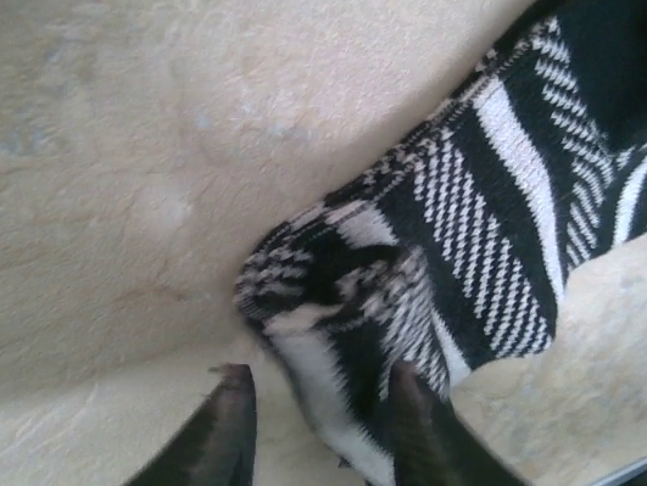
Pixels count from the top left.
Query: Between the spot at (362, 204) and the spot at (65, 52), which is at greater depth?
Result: the spot at (362, 204)
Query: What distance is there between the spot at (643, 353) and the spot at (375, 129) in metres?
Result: 0.21 m
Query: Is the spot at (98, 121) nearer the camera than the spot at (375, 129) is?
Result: yes
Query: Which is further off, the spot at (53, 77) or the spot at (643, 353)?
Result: the spot at (643, 353)
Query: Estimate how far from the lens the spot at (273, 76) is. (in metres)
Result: 0.09 m
